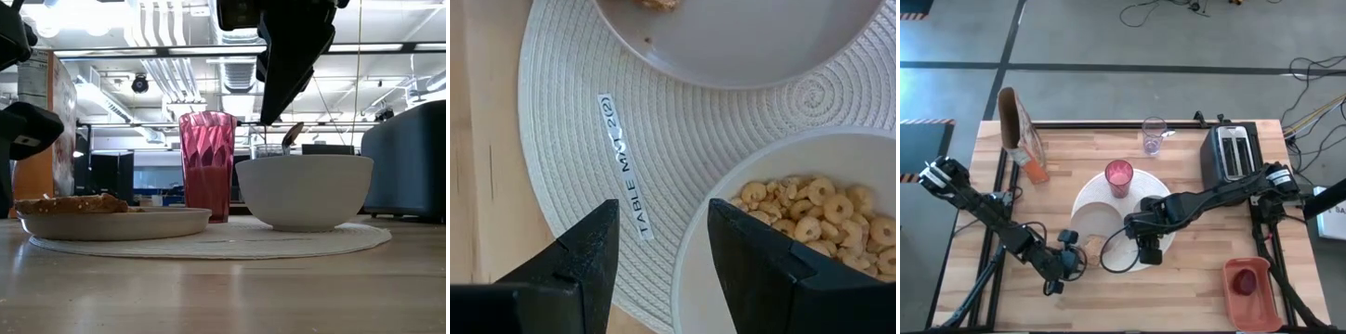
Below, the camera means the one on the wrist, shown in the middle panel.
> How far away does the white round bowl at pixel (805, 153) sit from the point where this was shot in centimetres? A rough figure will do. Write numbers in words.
sixteen centimetres
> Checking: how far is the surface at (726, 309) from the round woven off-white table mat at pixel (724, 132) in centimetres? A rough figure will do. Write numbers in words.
eleven centimetres
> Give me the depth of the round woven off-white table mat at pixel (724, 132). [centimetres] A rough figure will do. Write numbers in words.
twenty-one centimetres
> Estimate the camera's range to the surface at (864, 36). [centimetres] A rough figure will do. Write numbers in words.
twenty-two centimetres
